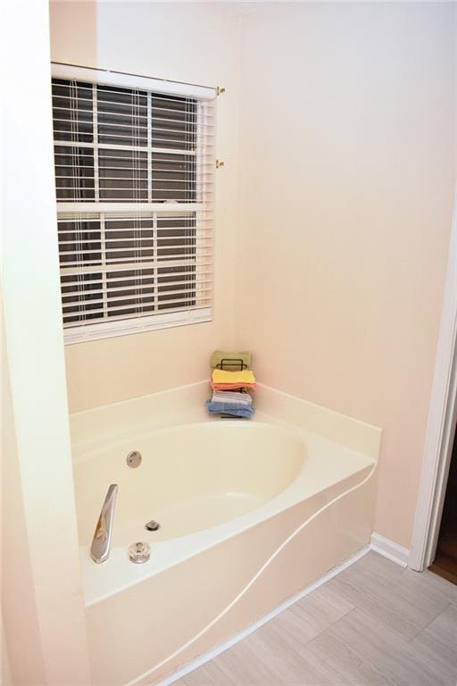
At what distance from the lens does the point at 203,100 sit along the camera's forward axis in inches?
109

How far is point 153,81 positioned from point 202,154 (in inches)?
18.4

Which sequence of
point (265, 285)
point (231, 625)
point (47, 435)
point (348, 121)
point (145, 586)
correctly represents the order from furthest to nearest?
point (265, 285)
point (348, 121)
point (231, 625)
point (145, 586)
point (47, 435)

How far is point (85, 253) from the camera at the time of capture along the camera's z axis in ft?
8.23

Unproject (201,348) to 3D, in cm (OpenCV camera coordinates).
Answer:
(-16, 3, 305)

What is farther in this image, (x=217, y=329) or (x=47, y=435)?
(x=217, y=329)

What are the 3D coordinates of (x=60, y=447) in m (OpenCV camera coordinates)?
(-0.43, 0.27, 1.36)

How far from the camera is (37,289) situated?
4.11 feet

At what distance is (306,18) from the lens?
97.5 inches

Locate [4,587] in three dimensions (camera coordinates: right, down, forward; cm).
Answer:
(-62, 68, 147)

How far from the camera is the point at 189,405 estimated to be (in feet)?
9.97

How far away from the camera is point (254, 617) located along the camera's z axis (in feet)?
6.96

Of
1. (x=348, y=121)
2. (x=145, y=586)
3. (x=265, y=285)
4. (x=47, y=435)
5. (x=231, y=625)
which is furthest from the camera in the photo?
(x=265, y=285)

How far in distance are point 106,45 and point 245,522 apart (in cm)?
209

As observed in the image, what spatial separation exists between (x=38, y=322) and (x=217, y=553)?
3.65ft

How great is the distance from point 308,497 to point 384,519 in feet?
1.96

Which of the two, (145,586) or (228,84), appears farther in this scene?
(228,84)

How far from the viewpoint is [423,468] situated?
2.38 metres

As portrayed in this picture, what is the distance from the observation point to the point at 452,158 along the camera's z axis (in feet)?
6.88

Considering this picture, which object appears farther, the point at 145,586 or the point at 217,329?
the point at 217,329

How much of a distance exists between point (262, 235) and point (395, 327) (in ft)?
3.03

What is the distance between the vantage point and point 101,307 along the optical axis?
2.63 m

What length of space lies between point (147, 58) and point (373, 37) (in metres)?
1.01
